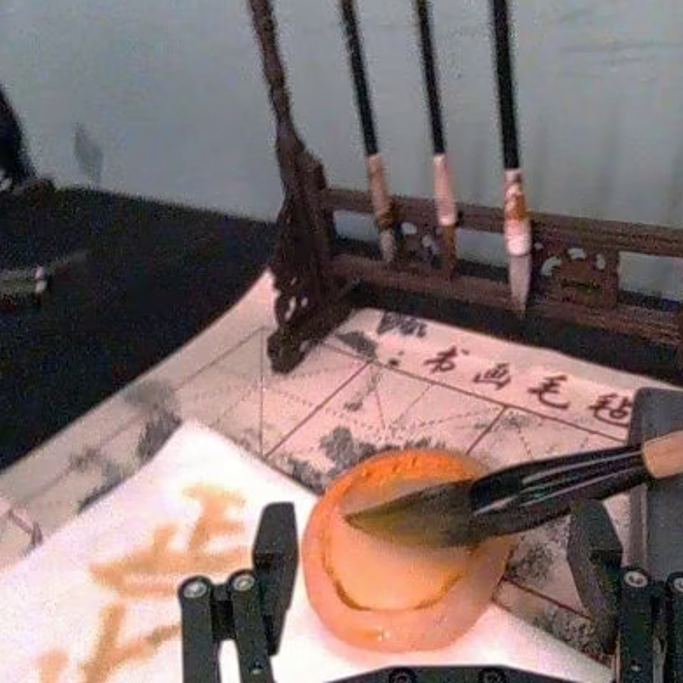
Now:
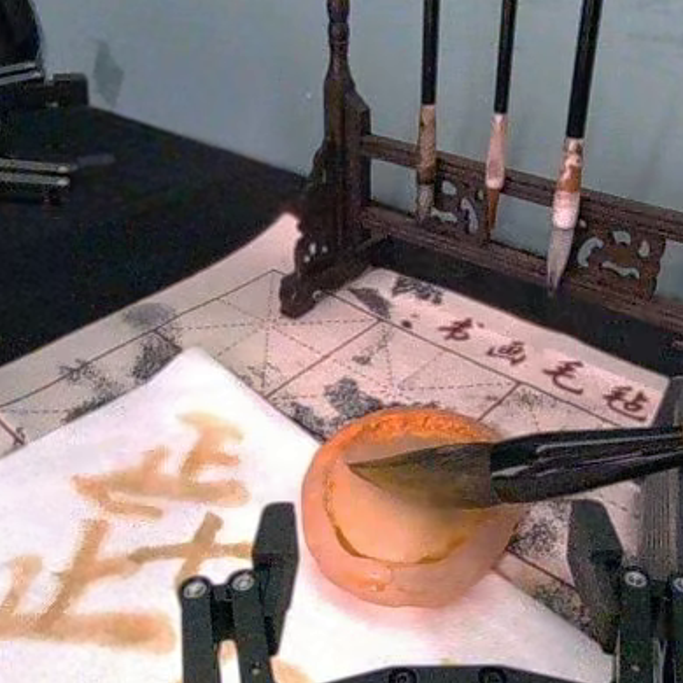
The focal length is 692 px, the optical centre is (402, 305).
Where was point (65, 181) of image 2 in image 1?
[43, 285]
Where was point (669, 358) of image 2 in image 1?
[654, 358]
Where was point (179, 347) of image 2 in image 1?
[179, 420]
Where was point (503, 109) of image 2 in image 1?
[442, 148]
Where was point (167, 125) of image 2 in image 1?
[150, 194]
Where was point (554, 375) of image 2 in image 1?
[539, 393]
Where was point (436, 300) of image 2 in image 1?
[421, 333]
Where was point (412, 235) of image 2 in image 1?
[382, 277]
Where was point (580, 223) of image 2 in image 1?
[536, 246]
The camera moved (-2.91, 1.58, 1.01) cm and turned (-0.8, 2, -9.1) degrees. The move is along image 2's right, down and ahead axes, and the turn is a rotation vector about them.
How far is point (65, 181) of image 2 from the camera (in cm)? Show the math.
Match in image 1: (43, 285)
Lens distortion: small
Corrected for the turn = (43, 285) rotated by (0.8, -2, 9.1) degrees = (20, 215)
Parallax in x = 20 − 65 = -45 px
Pixels from centre = 20 − 402 = -382 px
Depth = (focal length × move right − pixels from centre × move ahead) ÷ parallax = (692 × (-2.91) − (-382) × 1.01) ÷ (-45) = (-2013.72 − (-385.82)) ÷ (-45) = -1627.9 ÷ (-45) = 36.2 cm
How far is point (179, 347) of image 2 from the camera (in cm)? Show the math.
Match in image 1: (179, 420)
Lens distortion: small
Corrected for the turn = (179, 420) rotated by (0.8, -2, 9.1) degrees = (138, 373)
Parallax in x = 138 − 179 = -41 px
Pixels from centre = 138 − 402 = -264 px
Depth = (focal length × move right − pixels from centre × move ahead) ÷ parallax = (692 × (-2.91) − (-264) × 1.01) ÷ (-41) = (-2013.72 − (-266.64)) ÷ (-41) = -1747.08 ÷ (-41) = 42.6 cm
